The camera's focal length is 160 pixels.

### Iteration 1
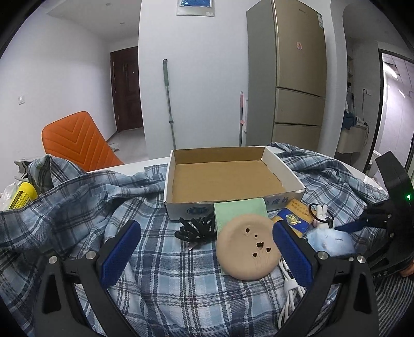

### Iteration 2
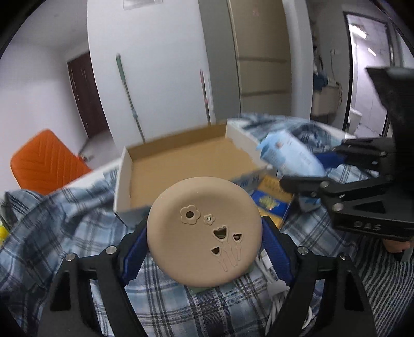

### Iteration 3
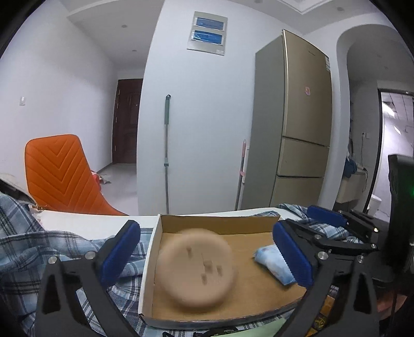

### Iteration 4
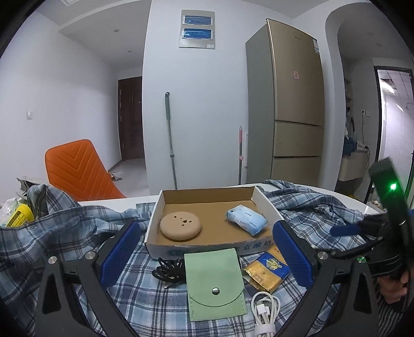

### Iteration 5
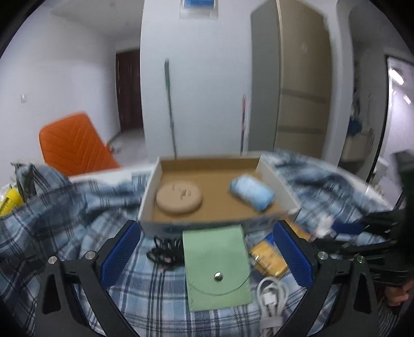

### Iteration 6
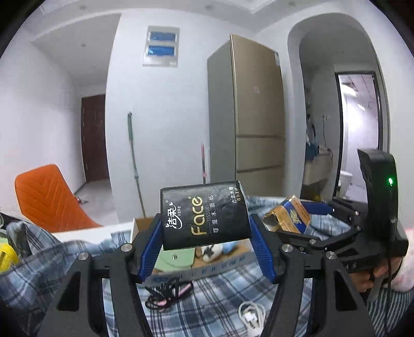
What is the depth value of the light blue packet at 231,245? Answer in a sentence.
The light blue packet at 231,245 appears at a camera distance of 30.2 cm.

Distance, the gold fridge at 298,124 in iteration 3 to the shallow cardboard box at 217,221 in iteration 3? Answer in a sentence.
distance from the gold fridge at 298,124 in iteration 3 to the shallow cardboard box at 217,221 in iteration 3 is roughly 92.0 cm

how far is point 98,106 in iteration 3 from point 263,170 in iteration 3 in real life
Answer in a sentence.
Point 98,106 in iteration 3 lies at a distance from point 263,170 in iteration 3 of about 314.0 cm.

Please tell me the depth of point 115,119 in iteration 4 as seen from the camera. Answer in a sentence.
The picture puts point 115,119 in iteration 4 at a depth of 336.6 cm.

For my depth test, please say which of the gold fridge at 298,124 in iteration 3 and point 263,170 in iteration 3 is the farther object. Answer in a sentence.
Comparing the gold fridge at 298,124 in iteration 3 with point 263,170 in iteration 3, the object at greater depth is point 263,170 in iteration 3.

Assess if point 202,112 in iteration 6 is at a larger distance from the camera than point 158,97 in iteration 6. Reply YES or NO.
YES.

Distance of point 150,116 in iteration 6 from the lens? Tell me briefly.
The depth of point 150,116 in iteration 6 is 125.2 cm.

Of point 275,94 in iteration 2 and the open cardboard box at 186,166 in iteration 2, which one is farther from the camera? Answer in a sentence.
Of the open cardboard box at 186,166 in iteration 2 and point 275,94 in iteration 2, the more remote from the camera is point 275,94 in iteration 2.

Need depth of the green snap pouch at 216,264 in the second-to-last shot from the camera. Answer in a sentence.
The estimated depth of the green snap pouch at 216,264 in the second-to-last shot from the camera is 15.5 cm.

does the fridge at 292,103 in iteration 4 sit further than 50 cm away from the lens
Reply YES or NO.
YES.

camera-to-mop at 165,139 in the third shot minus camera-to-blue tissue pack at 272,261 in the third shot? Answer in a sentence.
Taking the blue tissue pack at 272,261 in the third shot as the reference, the mop at 165,139 in the third shot is farther away by 101.8 cm.

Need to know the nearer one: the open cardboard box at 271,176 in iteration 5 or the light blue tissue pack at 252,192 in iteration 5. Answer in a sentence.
Of the open cardboard box at 271,176 in iteration 5 and the light blue tissue pack at 252,192 in iteration 5, the shallower in depth is the light blue tissue pack.

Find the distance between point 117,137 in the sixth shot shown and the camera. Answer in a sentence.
Seen from the camera, point 117,137 in the sixth shot shown lies at a depth of 117.1 cm.

